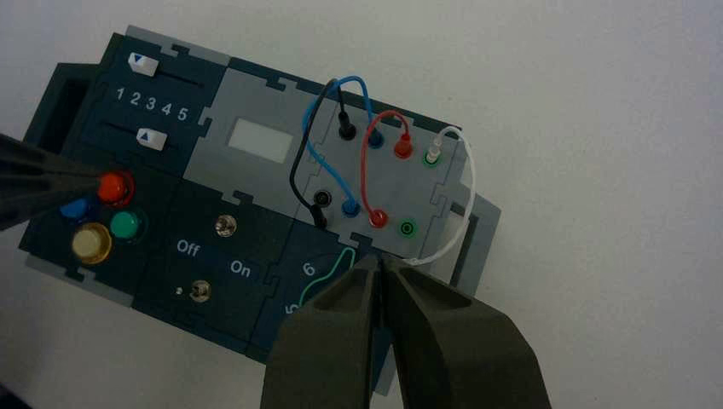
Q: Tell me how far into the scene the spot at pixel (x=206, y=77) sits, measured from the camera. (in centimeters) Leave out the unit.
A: 29.8
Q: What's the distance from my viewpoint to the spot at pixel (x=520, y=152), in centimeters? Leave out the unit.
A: 35.7
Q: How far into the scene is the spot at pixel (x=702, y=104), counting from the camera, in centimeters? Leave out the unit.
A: 34.9
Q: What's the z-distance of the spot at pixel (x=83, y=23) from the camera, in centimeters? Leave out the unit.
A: 41.1
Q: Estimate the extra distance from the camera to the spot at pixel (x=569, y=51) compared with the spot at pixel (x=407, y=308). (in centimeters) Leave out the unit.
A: 26.9
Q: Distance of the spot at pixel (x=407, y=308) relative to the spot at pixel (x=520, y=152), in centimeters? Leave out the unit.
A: 31.1
